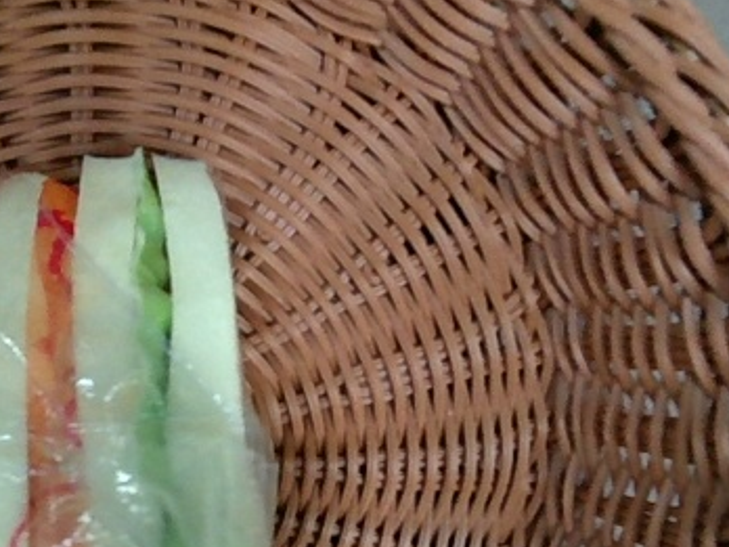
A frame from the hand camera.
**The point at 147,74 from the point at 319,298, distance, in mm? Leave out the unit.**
64

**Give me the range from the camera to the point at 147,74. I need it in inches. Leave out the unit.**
7.0

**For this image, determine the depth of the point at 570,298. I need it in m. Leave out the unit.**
0.190

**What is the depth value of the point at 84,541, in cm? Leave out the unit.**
11.5

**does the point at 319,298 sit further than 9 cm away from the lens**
Yes.

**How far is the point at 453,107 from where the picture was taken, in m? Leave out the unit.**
0.183

